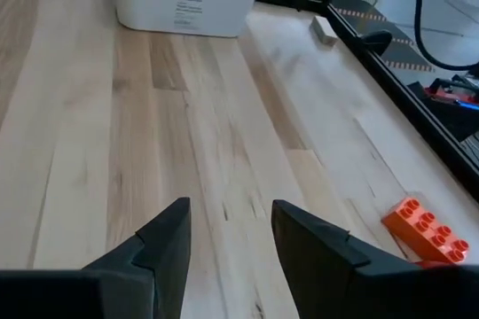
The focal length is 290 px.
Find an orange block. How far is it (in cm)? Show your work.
Pixel: (412, 222)
Edges: (413, 250), (438, 221)
Span in pixels = sqrt((438 - 413)^2 + (250 - 221)^2) = 38 px
True span: about 3.7 cm
Distance = focal length * true span / span in pixels = 290 * 3.7 / 38 = 28.2 cm
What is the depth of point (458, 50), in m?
3.062
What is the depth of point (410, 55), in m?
2.811
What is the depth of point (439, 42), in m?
3.075
